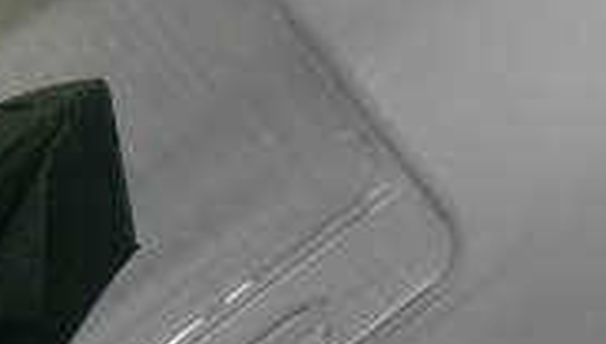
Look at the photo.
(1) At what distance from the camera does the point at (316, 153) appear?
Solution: Roughly 20.0cm
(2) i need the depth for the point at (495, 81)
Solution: Roughly 19.7cm
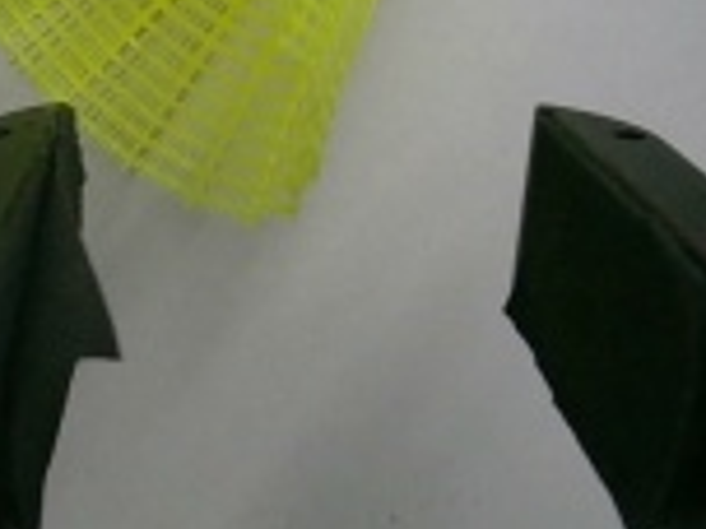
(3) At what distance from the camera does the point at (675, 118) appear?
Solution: Roughly 17.9cm
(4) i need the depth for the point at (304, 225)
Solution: Roughly 15.8cm
